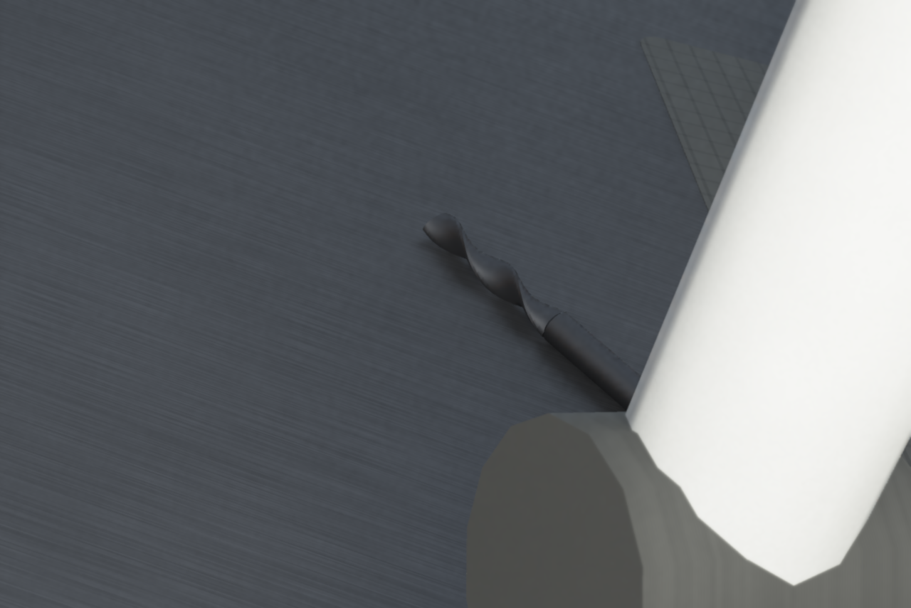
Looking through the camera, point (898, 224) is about 22.4 centimetres away.
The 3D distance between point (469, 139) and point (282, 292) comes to 14.7 centimetres.
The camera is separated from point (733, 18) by 84.0 centimetres.
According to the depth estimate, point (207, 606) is 40.9 centimetres from the camera.
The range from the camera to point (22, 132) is 55.4 centimetres.
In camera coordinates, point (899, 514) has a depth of 26.9 centimetres.
